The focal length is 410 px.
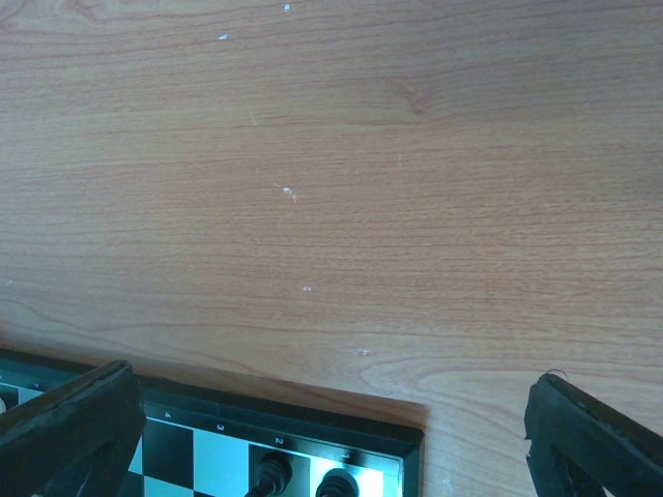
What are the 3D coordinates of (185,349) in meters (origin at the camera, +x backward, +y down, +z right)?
(-0.219, 0.055, -0.079)

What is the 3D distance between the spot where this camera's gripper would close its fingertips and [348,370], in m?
0.10

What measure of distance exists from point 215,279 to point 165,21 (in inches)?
5.40

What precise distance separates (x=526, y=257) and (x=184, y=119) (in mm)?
176

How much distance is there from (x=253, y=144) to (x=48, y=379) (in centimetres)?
18.5

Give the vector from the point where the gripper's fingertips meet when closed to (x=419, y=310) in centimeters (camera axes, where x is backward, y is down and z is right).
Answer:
(-8.1, -0.7, 3.7)

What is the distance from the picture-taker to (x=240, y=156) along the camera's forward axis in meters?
0.20

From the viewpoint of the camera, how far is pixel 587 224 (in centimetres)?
15.2

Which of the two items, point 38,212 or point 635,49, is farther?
point 38,212

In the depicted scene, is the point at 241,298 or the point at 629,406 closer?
the point at 629,406

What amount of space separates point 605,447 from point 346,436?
129 mm

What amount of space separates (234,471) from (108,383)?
0.443 ft

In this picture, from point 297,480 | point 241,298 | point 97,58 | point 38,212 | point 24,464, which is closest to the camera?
point 24,464

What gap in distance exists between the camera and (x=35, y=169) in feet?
0.82

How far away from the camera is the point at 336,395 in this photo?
0.629 ft

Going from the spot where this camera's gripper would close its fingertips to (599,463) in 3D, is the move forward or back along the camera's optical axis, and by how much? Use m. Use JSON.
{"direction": "back", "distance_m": 0.030}

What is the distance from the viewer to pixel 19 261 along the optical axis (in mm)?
259

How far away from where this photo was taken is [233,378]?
21.0 cm

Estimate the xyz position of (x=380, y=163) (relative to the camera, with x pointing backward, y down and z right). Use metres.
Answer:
(-0.177, -0.037, 0.021)

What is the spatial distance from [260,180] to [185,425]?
12.8cm

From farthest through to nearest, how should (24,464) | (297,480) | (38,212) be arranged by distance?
(38,212)
(297,480)
(24,464)

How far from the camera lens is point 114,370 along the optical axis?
8.9cm

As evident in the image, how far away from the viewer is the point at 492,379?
0.17 metres

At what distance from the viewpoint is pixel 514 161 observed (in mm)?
159

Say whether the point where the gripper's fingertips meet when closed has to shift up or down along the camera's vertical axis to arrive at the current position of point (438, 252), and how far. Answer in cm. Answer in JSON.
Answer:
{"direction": "up", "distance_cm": 3.2}

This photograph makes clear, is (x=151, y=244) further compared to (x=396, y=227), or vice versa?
(x=151, y=244)

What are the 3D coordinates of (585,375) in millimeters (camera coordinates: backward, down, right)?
(-156, 50, 99)
